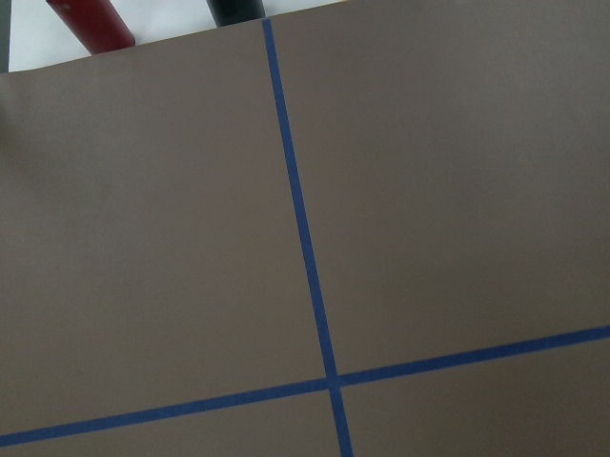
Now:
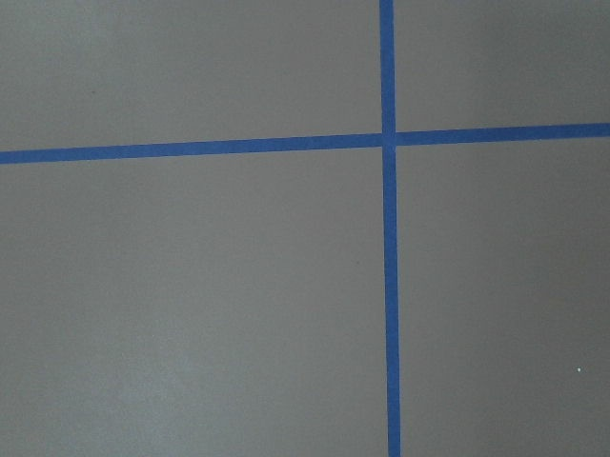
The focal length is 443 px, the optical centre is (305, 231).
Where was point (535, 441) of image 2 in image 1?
out of view
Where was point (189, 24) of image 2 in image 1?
[161, 308]
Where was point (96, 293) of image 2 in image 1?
out of view
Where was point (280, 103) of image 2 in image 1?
[238, 362]
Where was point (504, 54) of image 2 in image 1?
[411, 301]
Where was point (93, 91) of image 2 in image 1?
[82, 372]
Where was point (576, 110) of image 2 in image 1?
[480, 337]
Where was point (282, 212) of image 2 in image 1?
out of view
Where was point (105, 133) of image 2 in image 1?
[90, 408]
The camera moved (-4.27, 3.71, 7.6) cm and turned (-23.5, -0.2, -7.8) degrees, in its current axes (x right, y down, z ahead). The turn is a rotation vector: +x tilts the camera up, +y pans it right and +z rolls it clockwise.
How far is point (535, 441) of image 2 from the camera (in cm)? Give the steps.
Same point in image 1: out of view, so can't triangulate
Estimated depth ≈ 34.0 cm
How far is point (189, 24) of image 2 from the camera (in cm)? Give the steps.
Same point in image 1: (161, 308)
Lens distortion: small
Corrected for the turn = (161, 308) rotated by (23.5, 0.2, 7.8) degrees = (163, 103)
Parallax in y = 103 - 24 = 79 px
Pixels from centre = 103 - 231 = -128 px
Depth = (focal length · move down - pixels from centre · move ahead) / parallax = (443 · 3.71 - (-128) · 7.6) / 79 = (1643.53 - (-972.8)) / 79 = 2616.33 / 79 = 33.1 cm
